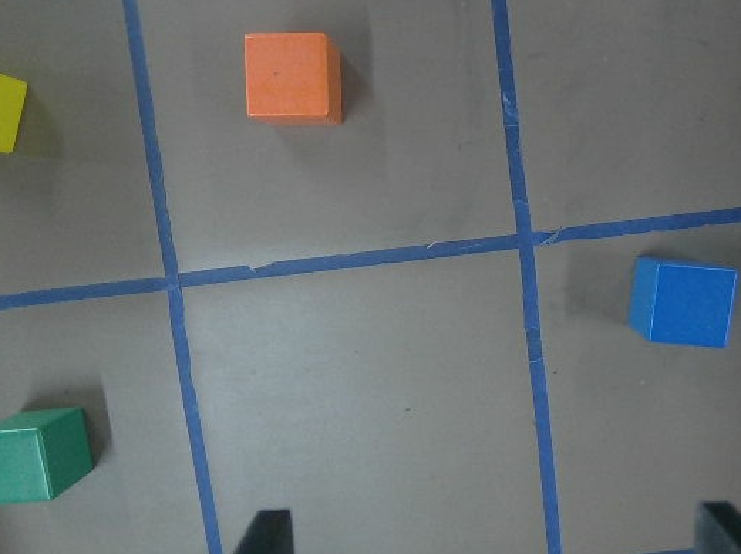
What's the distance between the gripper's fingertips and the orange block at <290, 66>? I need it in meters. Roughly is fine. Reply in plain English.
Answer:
Distance is 0.31 metres.
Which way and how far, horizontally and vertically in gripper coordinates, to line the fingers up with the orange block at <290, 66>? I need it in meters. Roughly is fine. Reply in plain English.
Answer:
Move 0.10 metres to the left and 0.16 metres up.
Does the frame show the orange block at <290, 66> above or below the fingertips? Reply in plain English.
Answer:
The orange block at <290, 66> appears above the fingertips in the frame.
